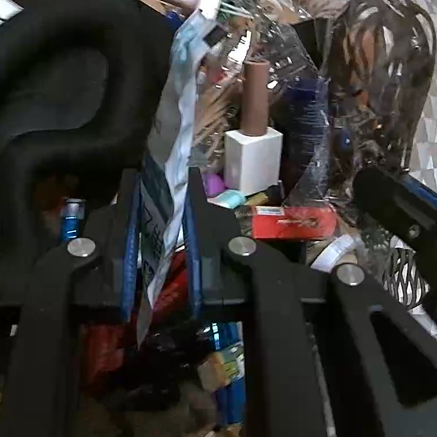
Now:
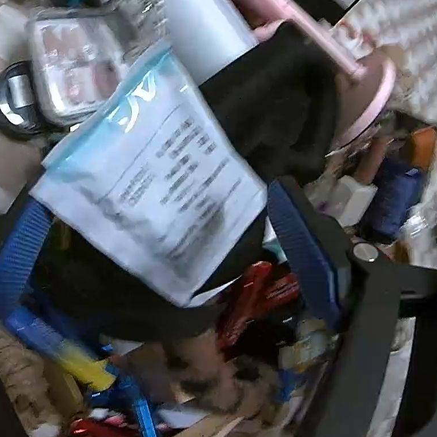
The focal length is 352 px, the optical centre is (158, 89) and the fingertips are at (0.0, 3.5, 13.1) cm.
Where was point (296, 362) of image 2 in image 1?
[234, 377]
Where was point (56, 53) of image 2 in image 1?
out of view
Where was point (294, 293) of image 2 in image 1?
[178, 298]
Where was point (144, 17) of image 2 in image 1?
out of view
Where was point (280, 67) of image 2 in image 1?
[13, 42]
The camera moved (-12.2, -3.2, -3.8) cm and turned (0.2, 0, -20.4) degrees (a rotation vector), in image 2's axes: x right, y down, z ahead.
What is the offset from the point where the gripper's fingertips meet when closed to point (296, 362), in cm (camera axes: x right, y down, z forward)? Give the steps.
In image 1: (234, 377)
Lens distortion: too large to triangulate
Depth ≈ 18.3 cm
Right of the camera ≈ 10.1 cm
Down from the camera ≈ 19.8 cm
From the fingertips = (right, down, depth) - fingertips = (10.1, 19.8, 18.3) - (0.0, 3.5, 13.1) = (10.1, 16.3, 5.2) cm
Between the fingers? no
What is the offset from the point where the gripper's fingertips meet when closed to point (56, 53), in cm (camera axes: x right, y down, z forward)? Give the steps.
In image 1: out of view, so can't triangulate
Depth ≈ 20.8 cm
Right of the camera ≈ -6.2 cm
Down from the camera ≈ -2.2 cm
From the fingertips = (right, down, depth) - fingertips = (-6.2, -2.2, 20.8) - (0.0, 3.5, 13.1) = (-6.2, -5.7, 7.7) cm
Between the fingers? no
